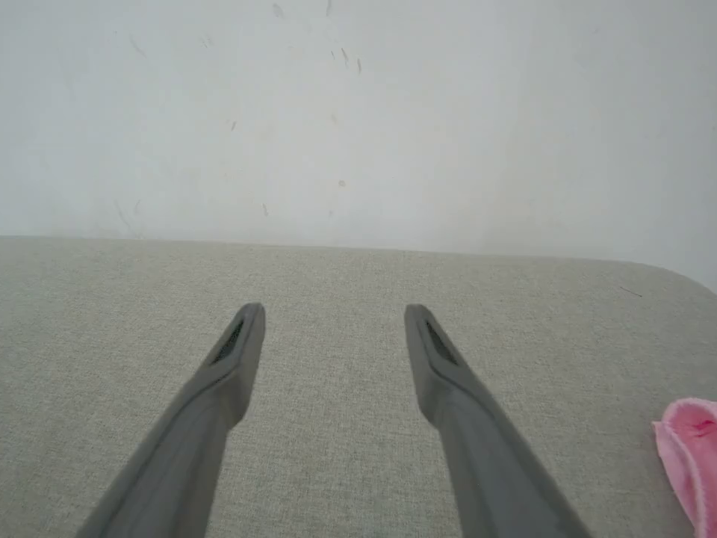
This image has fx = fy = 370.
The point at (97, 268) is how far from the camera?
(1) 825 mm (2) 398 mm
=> (2)
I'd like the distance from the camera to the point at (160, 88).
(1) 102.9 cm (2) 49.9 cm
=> (2)
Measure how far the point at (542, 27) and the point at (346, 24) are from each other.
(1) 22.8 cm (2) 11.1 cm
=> (1)
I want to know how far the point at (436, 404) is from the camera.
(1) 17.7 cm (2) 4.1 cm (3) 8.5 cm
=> (3)
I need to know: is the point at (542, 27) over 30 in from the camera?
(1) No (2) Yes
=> (1)
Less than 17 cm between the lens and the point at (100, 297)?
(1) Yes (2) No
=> (2)
